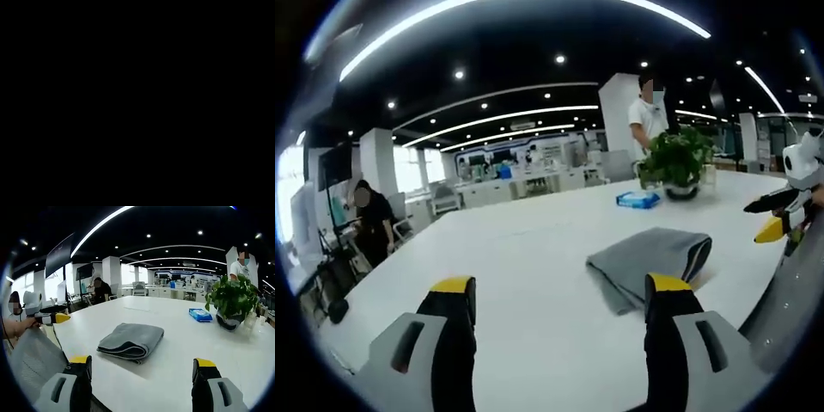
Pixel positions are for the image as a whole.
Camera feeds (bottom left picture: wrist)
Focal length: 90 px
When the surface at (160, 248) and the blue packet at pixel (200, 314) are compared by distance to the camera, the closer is the blue packet at pixel (200, 314).
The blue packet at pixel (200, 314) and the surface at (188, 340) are 24.5 cm apart.
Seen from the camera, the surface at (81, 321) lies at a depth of 50.9 cm.
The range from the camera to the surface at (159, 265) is 574.4 cm.
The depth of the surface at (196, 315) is 47.1 cm.
